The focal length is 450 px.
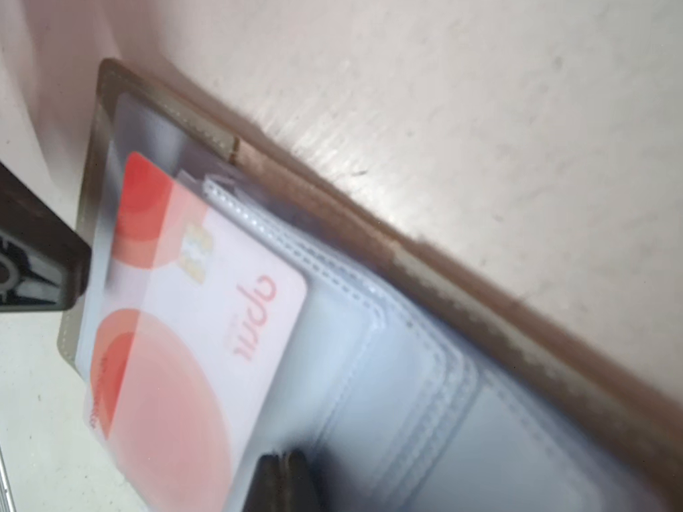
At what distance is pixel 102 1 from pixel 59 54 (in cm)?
3.6

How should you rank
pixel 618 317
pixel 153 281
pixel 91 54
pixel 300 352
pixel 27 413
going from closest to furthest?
1. pixel 618 317
2. pixel 300 352
3. pixel 153 281
4. pixel 91 54
5. pixel 27 413

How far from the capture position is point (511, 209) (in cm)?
7.1

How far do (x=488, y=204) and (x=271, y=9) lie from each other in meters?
0.057

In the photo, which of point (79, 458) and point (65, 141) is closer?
point (65, 141)

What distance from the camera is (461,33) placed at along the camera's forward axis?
0.227 ft

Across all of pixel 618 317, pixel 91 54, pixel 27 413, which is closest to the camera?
pixel 618 317

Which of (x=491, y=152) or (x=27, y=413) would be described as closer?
(x=491, y=152)

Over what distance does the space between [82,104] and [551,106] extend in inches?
5.69

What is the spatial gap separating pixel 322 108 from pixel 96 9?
98 millimetres

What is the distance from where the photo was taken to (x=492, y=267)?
0.244 feet

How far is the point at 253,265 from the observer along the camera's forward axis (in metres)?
0.089

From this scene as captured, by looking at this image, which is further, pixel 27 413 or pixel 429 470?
pixel 27 413

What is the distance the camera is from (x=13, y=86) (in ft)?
0.584

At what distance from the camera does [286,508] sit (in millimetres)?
79

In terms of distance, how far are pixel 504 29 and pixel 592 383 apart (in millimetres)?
48

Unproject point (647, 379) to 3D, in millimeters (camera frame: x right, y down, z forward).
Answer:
(39, 15, 66)

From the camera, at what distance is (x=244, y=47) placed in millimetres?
95

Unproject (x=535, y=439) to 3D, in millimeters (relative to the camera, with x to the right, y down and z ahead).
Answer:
(26, 23, 68)

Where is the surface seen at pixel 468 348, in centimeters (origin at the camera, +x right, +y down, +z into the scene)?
(1.9, 1.3, 7.3)

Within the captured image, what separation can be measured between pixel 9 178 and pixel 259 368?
76 mm

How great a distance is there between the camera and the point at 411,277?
0.268ft

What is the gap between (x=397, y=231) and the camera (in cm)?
8.3
